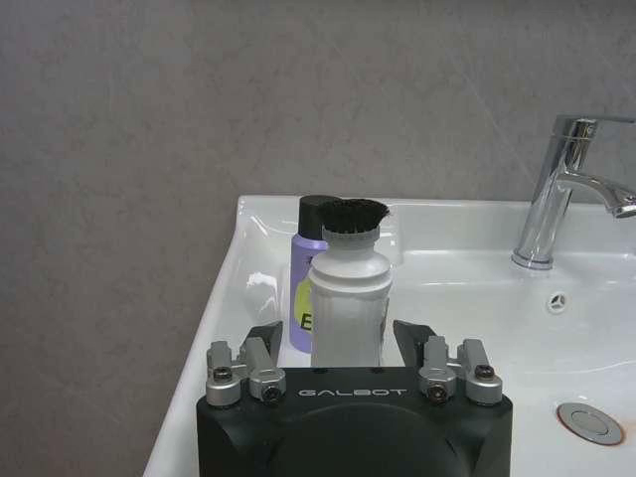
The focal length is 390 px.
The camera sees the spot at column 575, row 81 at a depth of 0.502m.
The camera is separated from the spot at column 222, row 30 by 0.455m.
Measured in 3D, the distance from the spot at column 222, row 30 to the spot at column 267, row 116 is 0.109m.
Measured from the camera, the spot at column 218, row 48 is 0.461m away.
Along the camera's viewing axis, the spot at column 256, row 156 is 0.507m out.
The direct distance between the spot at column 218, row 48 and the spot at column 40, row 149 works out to 0.258m.
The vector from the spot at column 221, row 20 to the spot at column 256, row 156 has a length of 0.160m.
